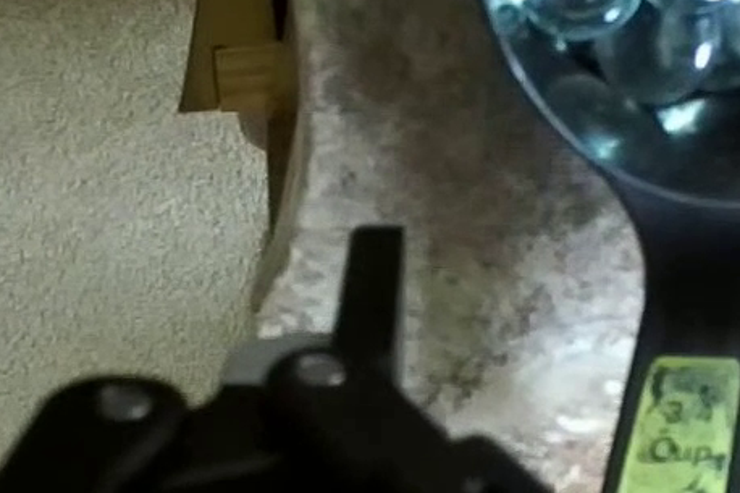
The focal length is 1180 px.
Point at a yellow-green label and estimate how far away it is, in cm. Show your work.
Pixel: (682, 437)
Opposite edges: (630, 431), (734, 448)
Size in the image = sqrt((734 - 630)**2 + (448 - 431)**2) = 105 px
True size ~ 1.6 cm
Depth = focal length * true size / size in the image = 1180 * 1.6 / 105 = 18.0 cm
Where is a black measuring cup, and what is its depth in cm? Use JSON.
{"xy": [724, 165], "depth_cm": 17.0}
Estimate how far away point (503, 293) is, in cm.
20.2
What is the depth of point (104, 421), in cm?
11.0
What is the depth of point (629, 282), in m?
0.205
